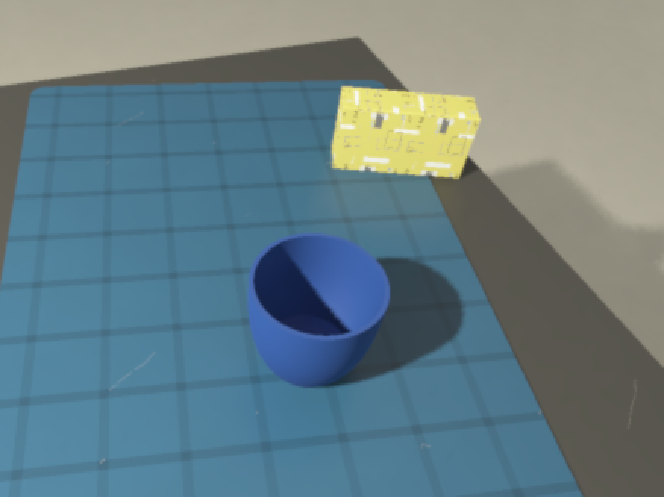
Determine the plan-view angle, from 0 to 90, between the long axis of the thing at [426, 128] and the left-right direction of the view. 1 degree
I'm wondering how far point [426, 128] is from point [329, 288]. 177 mm
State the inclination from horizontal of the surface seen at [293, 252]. 89 degrees
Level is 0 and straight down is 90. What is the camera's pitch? 45 degrees
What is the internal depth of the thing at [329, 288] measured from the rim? 62 mm
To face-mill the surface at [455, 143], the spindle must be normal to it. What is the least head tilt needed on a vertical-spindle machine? 90 degrees
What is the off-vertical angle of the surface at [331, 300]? 17 degrees
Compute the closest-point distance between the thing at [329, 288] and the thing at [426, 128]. 152 mm
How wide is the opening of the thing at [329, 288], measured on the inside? 73 mm
